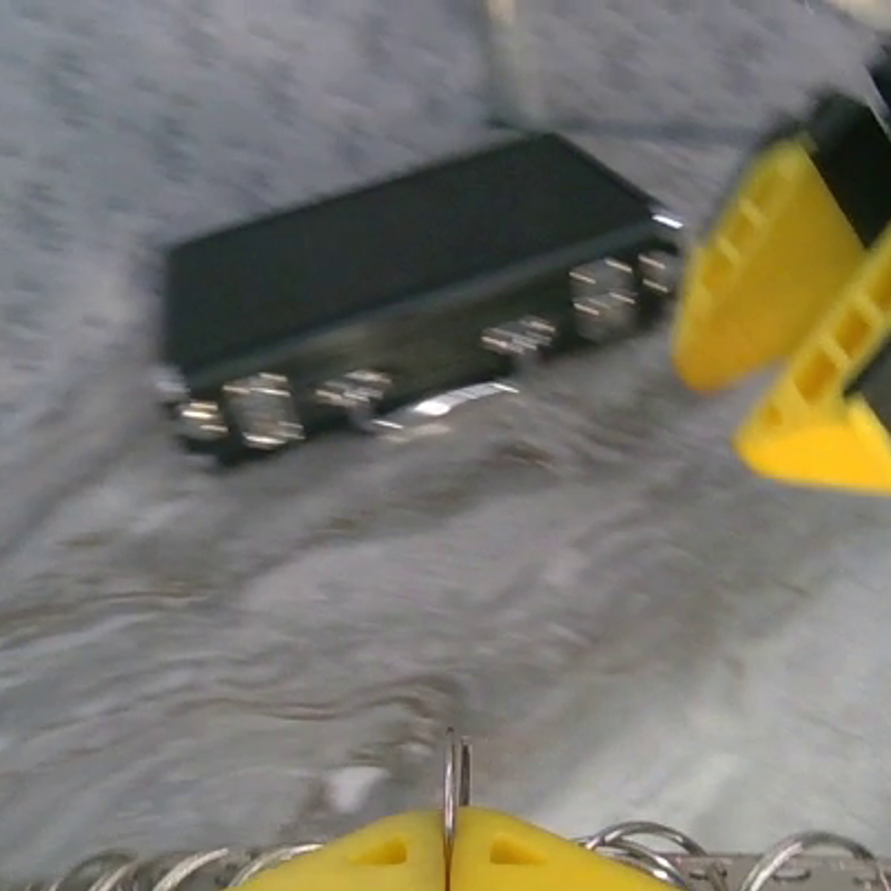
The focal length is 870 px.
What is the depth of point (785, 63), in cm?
70.1
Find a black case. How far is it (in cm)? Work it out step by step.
Pixel: (357, 304)
Opposite edges: (165, 367), (664, 210)
Size in pixels = √((664 − 165)² + (367 − 210)²) = 523 px
Physical size ≈ 28.1 cm
Depth = focal length × physical size / size in pixels = 870 × 28.1 / 523 = 46.7 cm
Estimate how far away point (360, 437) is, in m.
0.493
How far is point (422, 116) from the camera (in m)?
0.830
